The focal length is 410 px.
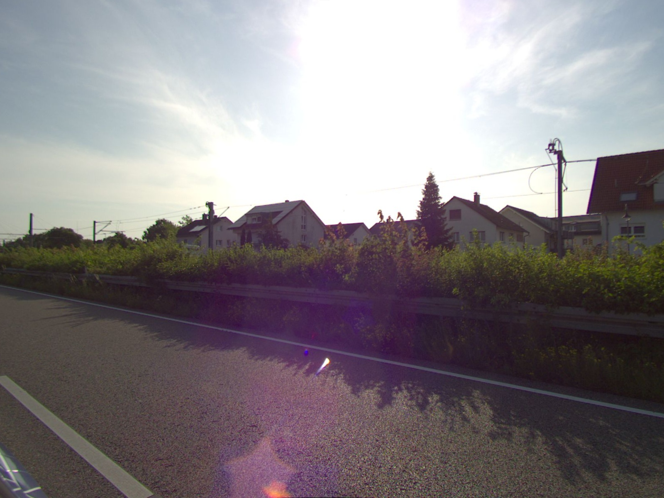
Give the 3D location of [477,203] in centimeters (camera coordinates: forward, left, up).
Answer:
(5454, -1914, 582)

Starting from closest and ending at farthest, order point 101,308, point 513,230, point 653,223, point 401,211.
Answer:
point 401,211 → point 101,308 → point 653,223 → point 513,230

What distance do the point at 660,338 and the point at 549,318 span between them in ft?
3.86

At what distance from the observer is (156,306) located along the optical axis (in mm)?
11228

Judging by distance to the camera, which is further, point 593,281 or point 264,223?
point 264,223

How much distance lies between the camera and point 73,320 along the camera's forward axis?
378 inches

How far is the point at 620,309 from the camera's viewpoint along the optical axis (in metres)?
4.84

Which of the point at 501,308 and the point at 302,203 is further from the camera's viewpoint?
the point at 302,203

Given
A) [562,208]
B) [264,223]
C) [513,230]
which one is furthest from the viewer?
[264,223]

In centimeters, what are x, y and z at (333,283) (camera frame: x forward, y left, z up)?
(776, -3, -63)

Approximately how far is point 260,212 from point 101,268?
51.9 meters

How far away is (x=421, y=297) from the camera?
653 cm

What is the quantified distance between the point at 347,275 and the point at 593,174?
1522 inches

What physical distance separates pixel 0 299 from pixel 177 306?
856 cm

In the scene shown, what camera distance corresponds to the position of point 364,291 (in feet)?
23.5

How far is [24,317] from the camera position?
10.3 metres

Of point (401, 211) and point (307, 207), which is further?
point (307, 207)

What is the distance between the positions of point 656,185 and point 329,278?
35.4m

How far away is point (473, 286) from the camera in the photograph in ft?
19.6

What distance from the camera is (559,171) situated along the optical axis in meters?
20.6

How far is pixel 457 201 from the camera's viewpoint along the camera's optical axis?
51685 millimetres

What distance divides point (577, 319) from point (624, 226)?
3525cm

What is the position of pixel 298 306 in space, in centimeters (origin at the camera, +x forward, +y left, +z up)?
(845, 68, -113)
